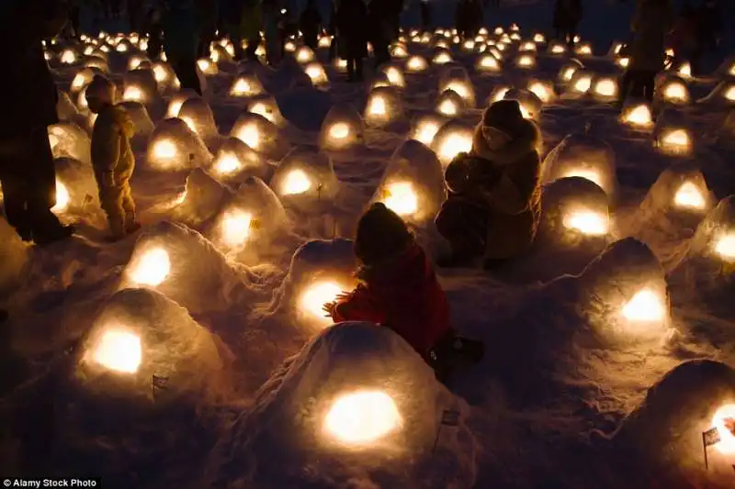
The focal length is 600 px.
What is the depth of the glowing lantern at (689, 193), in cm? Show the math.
Opposite edges: (673, 199), (705, 199)
Real size ≈ 29.9 cm
Size in the image = 705 - 673 = 32 px
Distance = focal length × real size / size in the image = 600 × 29.9 / 32 = 560.6 cm
